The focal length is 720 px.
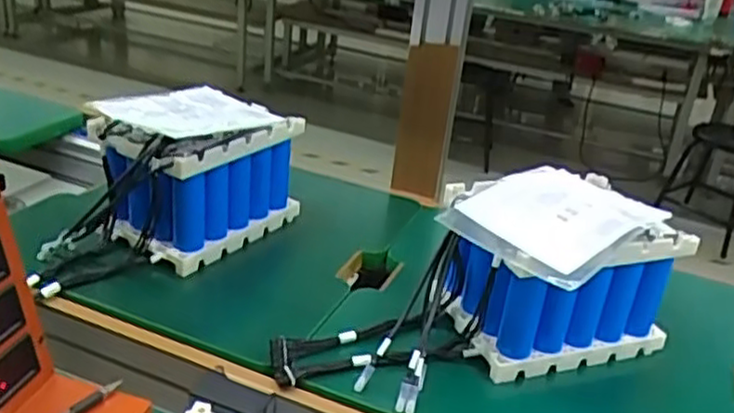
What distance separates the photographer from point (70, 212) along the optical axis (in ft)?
3.484

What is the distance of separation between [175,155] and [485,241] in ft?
1.253

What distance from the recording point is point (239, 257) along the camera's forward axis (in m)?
0.979

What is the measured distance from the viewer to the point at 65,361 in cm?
86.0

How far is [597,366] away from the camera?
0.847 m

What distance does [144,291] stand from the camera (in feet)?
2.895

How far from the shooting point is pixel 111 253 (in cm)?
94.3

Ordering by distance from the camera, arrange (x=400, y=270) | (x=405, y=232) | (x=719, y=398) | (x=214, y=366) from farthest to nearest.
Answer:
(x=405, y=232)
(x=400, y=270)
(x=719, y=398)
(x=214, y=366)

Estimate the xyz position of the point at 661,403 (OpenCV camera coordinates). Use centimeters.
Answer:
(35.1, 23.4, 85.2)

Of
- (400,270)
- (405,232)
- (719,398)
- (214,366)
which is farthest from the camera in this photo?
(405,232)

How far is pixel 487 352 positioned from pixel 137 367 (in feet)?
1.323

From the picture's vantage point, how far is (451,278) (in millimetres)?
860

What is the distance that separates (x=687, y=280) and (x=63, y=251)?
842 mm

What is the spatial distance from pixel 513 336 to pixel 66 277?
0.550m

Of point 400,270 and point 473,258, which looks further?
point 400,270

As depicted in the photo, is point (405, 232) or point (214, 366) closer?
point (214, 366)

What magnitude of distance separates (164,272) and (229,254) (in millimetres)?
95

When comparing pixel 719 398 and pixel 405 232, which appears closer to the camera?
pixel 719 398

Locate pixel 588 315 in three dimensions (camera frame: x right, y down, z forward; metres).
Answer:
(0.251, 0.124, 0.811)

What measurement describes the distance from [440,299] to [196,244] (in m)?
0.321

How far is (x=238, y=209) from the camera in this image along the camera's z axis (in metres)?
0.972

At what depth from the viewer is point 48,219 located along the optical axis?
1.017m

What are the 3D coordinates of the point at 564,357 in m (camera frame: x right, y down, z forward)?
(0.228, 0.174, 0.825)
